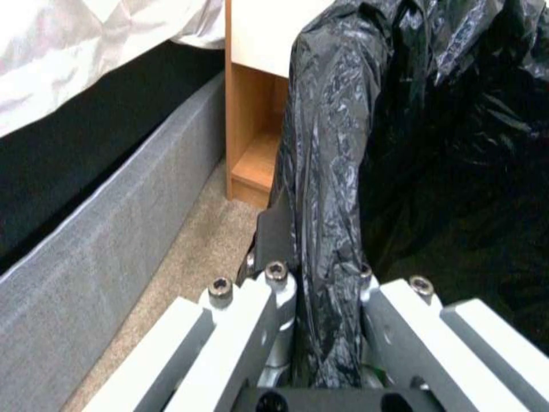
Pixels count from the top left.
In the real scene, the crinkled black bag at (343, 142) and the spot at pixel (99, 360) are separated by 51.7cm, point to point.
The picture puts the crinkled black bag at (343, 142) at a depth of 10.1cm.
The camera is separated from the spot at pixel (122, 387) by 6.1cm.
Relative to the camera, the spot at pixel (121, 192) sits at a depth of 43.8cm.
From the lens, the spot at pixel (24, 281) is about 32.6cm away.
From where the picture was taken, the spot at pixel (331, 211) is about 9.4cm away.
